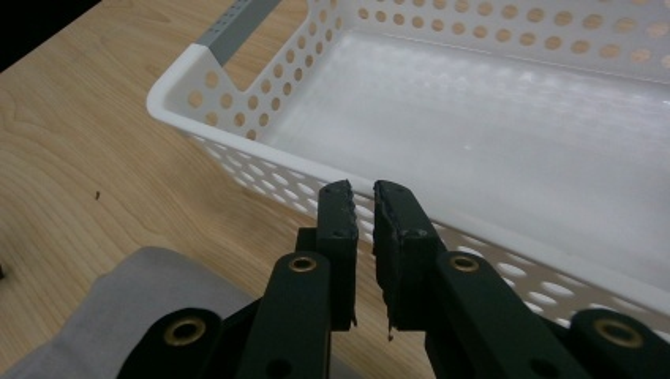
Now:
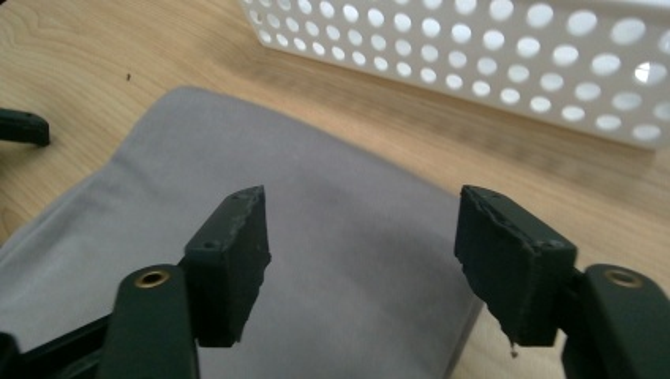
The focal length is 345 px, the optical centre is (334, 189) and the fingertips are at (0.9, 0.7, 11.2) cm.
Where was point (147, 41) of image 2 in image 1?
[122, 150]
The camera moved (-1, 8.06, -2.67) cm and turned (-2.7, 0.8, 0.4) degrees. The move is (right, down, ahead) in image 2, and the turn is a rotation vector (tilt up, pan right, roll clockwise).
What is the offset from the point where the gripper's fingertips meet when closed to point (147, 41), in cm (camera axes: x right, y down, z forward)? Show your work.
In image 1: (122, 150)
Lens distortion: small
With the camera's turn undone = (122, 150) rotated by (2.7, -0.8, -0.4) degrees = (114, 135)
Disparity in y = 135 − 41 = 94 px
Pixels from centre = 135 − 189 = -54 px
Depth = (focal length × move down − pixels from centre × move ahead) / disparity = (345 × 8.06 − (-54) × (-2.67)) / 94 = (2780.7 − 144.18) / 94 = 2636.52 / 94 = 28.0 cm
Right of the camera ≈ -15.3 cm
Down from the camera ≈ -12.1 cm
Offset = (right, down, depth) − fingertips = (-15.3, -12.1, 28.0) − (0.9, 0.7, 11.2) = (-16.2, -12.8, 16.8) cm
Between the fingers? no
